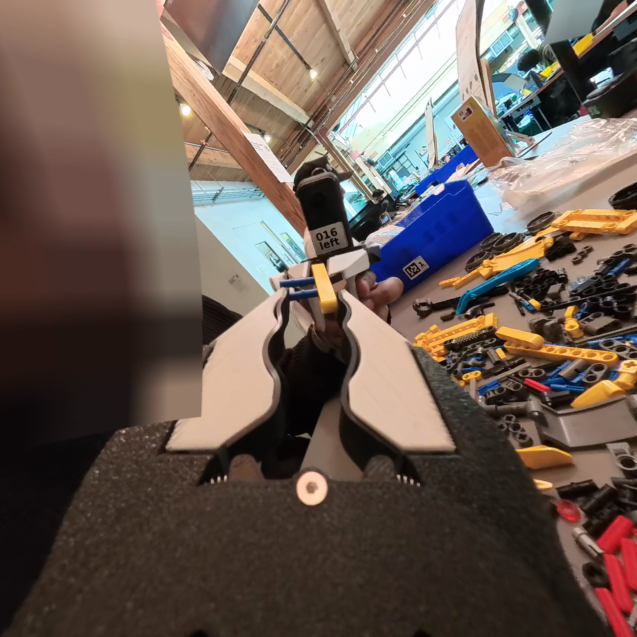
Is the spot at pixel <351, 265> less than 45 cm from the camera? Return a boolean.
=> True
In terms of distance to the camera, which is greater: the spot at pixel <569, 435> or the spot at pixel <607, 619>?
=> spot at pixel <569, 435>
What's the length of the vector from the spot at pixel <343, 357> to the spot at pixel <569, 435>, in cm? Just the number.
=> 18.9
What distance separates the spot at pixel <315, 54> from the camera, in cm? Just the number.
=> 429.2
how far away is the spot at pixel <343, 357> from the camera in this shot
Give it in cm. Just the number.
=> 29.8
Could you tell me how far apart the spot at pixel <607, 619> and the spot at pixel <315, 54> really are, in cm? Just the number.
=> 604.6
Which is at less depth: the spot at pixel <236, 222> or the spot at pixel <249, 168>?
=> spot at pixel <249, 168>
